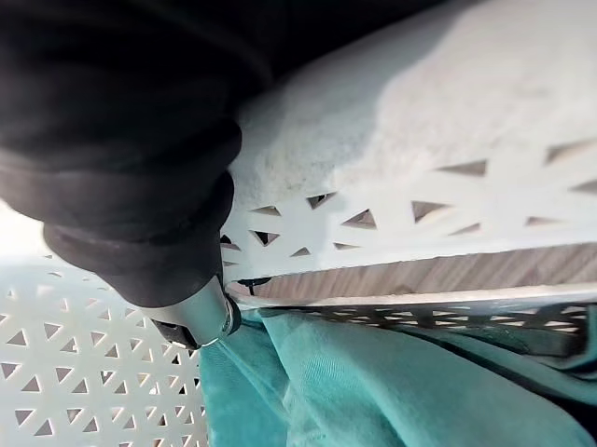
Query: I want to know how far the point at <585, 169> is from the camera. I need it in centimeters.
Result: 5.0
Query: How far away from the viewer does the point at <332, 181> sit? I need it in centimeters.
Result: 6.3
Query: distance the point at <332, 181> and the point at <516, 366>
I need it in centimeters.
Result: 9.7
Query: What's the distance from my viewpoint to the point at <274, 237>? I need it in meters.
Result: 0.081
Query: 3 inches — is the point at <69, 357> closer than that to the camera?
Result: No.
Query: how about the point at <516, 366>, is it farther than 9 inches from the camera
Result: No.
